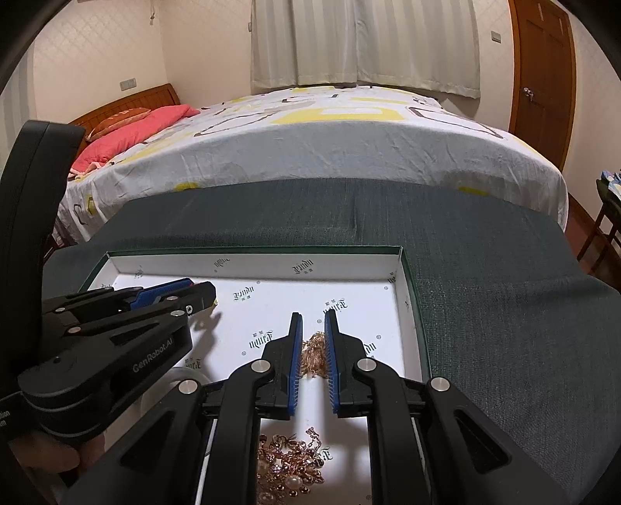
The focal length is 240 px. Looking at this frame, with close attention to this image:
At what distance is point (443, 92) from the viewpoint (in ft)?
3.88

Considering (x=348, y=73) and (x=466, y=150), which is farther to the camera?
(x=348, y=73)

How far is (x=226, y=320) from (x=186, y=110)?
5.295ft

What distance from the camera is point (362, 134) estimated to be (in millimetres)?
339

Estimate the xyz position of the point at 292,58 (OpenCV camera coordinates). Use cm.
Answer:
(-15.3, -142.4, 122.0)

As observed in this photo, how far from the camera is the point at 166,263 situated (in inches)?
8.12

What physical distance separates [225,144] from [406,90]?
146.8cm

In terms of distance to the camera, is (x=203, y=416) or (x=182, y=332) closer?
(x=203, y=416)

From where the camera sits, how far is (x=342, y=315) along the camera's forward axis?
170mm

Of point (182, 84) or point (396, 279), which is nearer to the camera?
point (396, 279)

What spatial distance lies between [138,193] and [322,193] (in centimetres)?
51.0

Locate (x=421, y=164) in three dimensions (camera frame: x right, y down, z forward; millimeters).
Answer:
(177, -157, 339)

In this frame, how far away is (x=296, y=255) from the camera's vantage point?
0.18m

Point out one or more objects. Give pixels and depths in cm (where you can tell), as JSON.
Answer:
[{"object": "gold pearl brooch", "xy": [289, 472]}, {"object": "tray floor", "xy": [272, 307], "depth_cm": 18.1}]

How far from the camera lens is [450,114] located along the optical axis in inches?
21.96

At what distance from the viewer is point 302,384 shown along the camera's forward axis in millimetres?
135

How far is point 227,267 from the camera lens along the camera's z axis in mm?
199

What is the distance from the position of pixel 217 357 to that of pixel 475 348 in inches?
7.38
